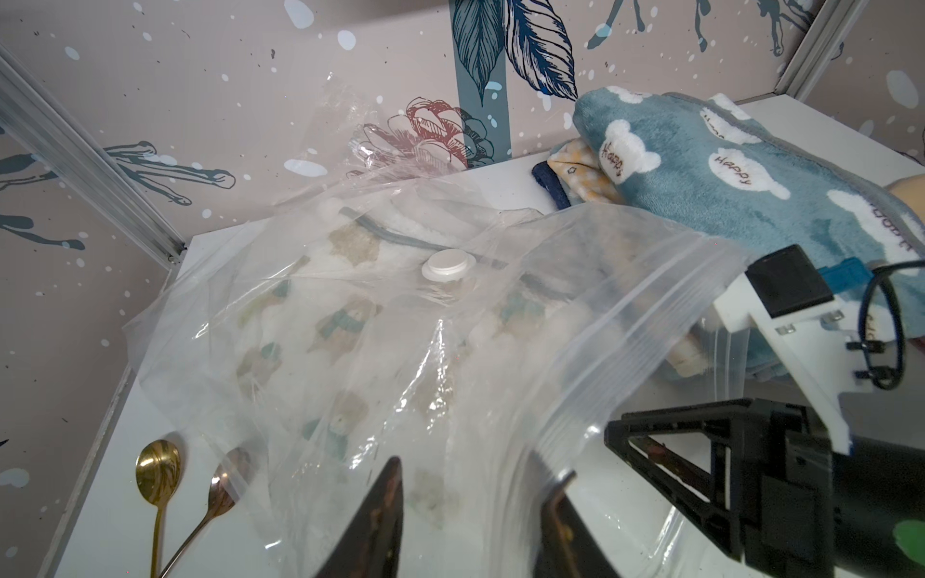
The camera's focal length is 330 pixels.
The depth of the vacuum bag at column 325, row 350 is 35 cm.
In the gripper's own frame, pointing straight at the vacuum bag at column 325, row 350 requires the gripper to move down.
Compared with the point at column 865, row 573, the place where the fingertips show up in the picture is higher.
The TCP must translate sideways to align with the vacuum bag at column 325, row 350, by 14 cm to the left.
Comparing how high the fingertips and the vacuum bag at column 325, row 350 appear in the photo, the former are lower.
